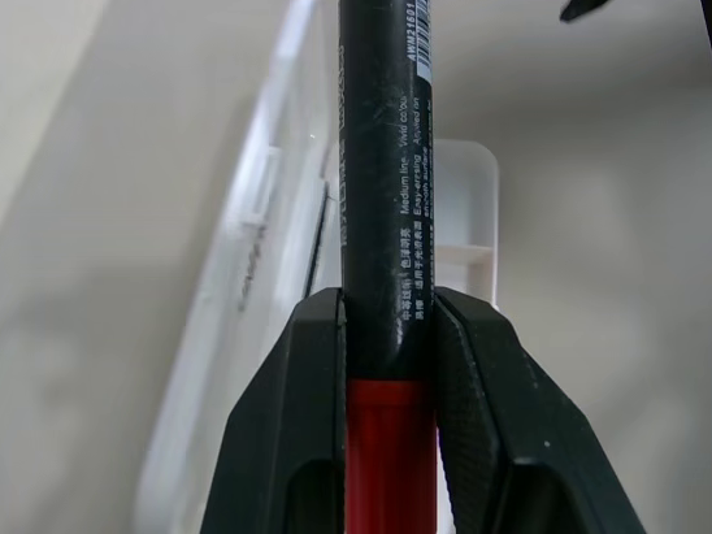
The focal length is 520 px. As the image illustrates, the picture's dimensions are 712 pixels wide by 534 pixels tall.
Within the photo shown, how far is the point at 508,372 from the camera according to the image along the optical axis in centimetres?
6.8

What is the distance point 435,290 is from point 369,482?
0.036m

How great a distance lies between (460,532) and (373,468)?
0.018 m

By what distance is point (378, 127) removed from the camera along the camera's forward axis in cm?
8.9

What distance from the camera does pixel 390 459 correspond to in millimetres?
85

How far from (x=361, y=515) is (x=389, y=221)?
51 millimetres

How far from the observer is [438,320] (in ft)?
0.288

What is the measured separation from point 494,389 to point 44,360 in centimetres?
24.7

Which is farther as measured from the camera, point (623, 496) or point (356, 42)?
point (356, 42)

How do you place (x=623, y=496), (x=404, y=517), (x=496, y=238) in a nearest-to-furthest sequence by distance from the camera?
(x=623, y=496) < (x=404, y=517) < (x=496, y=238)

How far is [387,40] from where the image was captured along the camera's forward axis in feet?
0.291

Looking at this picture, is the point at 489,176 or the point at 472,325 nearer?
the point at 472,325

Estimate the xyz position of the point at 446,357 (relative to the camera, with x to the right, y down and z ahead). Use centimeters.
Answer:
(1.4, 1.5, 8.2)

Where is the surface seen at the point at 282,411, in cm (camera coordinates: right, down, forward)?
(-0.9, 1.8, 6.4)

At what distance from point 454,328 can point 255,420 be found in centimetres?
3.3

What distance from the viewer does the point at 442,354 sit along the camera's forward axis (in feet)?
0.277

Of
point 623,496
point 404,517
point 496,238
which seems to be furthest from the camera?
point 496,238

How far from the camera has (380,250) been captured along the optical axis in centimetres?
8.8

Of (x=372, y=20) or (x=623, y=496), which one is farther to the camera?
(x=372, y=20)

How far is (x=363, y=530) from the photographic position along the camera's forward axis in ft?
0.291

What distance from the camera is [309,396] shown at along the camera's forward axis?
0.064m

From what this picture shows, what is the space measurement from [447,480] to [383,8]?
80 mm

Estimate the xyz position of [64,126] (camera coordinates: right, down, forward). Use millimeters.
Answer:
(-181, -88, 314)
